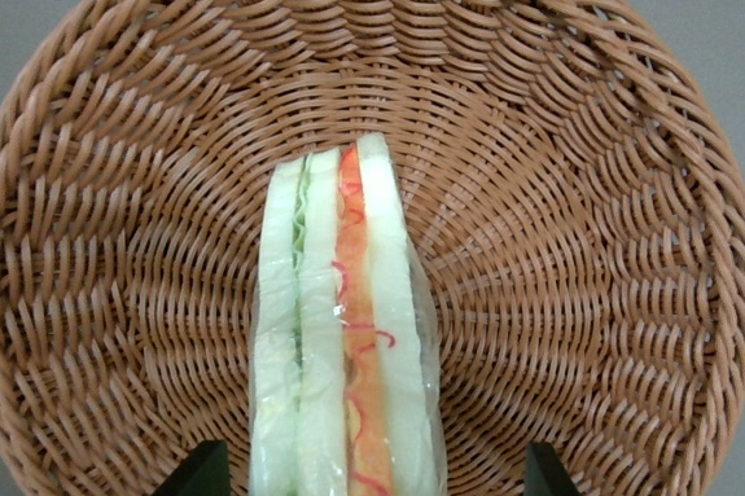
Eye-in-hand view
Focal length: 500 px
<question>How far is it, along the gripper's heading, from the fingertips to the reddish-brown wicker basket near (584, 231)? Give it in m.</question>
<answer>About 0.068m along the axis.</answer>
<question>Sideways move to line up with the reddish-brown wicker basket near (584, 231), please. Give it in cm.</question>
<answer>Around 8.6cm to the right.</answer>
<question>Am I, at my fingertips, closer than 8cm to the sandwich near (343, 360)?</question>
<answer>yep</answer>
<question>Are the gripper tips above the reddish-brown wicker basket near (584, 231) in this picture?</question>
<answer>Nope.</answer>
